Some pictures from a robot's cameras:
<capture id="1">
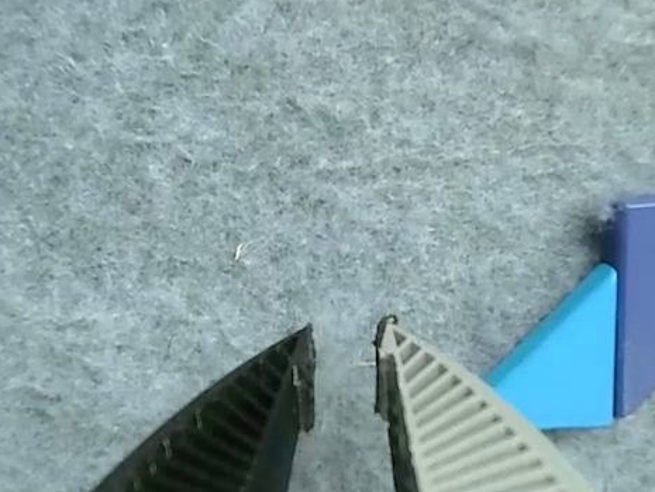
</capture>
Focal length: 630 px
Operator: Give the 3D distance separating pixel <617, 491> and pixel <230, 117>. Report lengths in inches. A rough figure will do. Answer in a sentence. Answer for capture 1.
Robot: Taking depth into account, pixel <617, 491> and pixel <230, 117> are 5 inches apart.
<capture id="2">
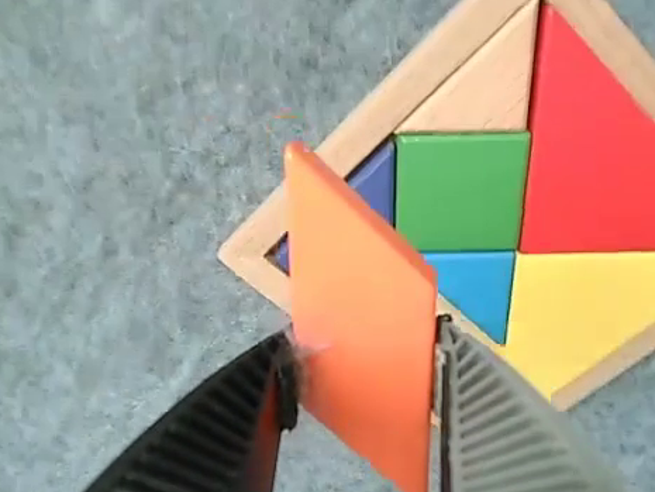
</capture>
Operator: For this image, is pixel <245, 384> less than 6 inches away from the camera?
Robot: yes
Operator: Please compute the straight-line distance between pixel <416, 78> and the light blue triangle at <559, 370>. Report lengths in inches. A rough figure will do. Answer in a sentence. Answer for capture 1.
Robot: Between pixel <416, 78> and the light blue triangle at <559, 370>, the distance is 3 inches.
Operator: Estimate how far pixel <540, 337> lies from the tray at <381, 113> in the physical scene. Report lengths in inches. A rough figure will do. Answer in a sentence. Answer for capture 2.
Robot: The direct distance between the tray at <381, 113> and pixel <540, 337> works out to 3 inches.
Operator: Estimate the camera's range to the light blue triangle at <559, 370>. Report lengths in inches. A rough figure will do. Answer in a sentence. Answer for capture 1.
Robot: The range from the camera to the light blue triangle at <559, 370> is 5 inches.
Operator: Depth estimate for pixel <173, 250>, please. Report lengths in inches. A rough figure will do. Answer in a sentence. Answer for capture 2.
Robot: From the lens, pixel <173, 250> is about 8 inches away.
